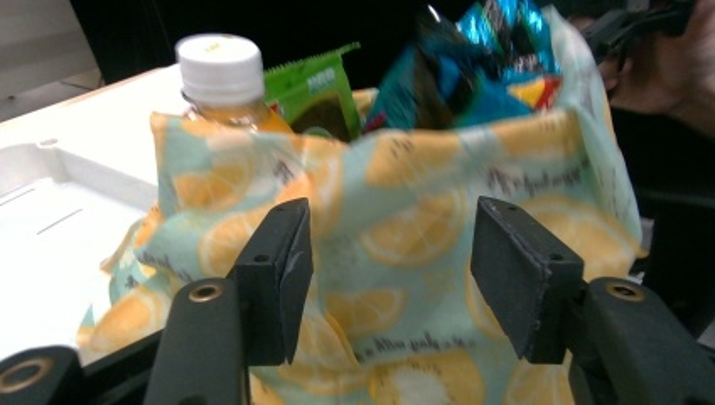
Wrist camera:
* **lens-to-spot at (117, 56) distance (meters):** 1.245
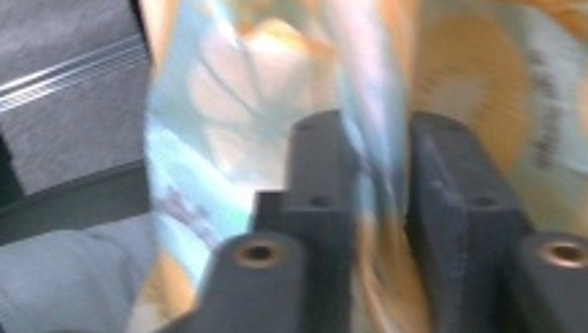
* **lens-to-spot at (527, 144) distance (meters):** 0.149
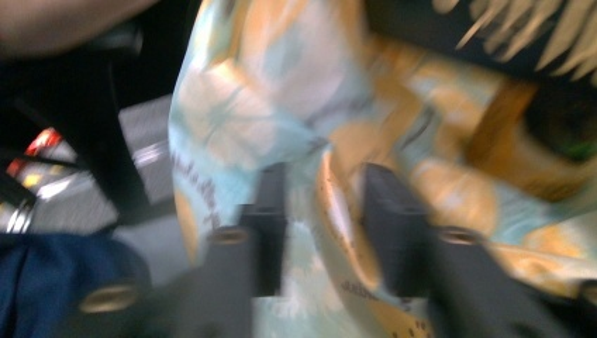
* **lens-to-spot at (551, 190) distance (meters):** 0.159
